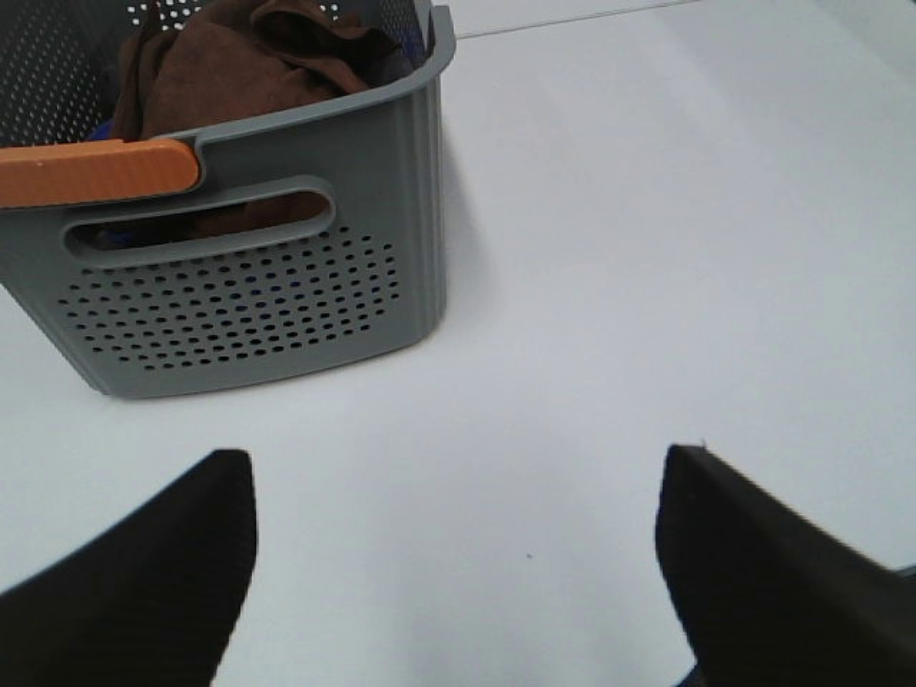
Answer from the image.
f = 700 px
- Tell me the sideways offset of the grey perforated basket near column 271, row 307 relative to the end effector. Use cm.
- 9.4 centimetres left, more or less.
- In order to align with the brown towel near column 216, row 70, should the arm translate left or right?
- Confirmed: left.
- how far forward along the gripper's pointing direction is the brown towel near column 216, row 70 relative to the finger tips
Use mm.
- Still 353 millimetres.
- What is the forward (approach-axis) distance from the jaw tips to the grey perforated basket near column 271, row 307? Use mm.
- It's 253 millimetres.
